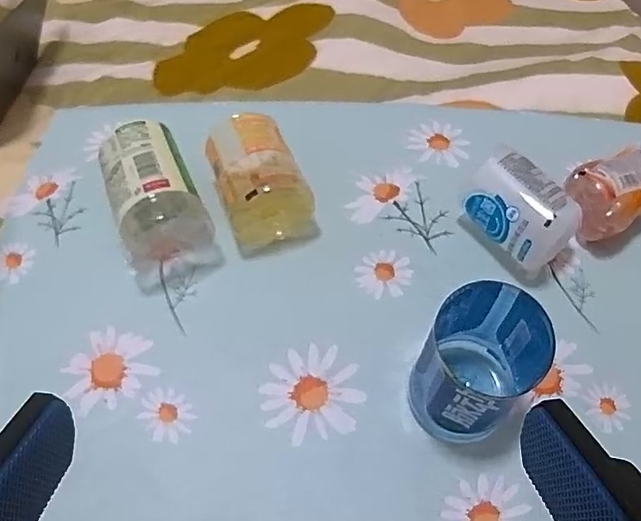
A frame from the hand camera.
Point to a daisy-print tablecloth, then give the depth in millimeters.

[270, 324], 349 millimetres

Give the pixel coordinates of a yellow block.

yellow block not visible

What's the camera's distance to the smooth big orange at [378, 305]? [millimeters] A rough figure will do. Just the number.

not visible

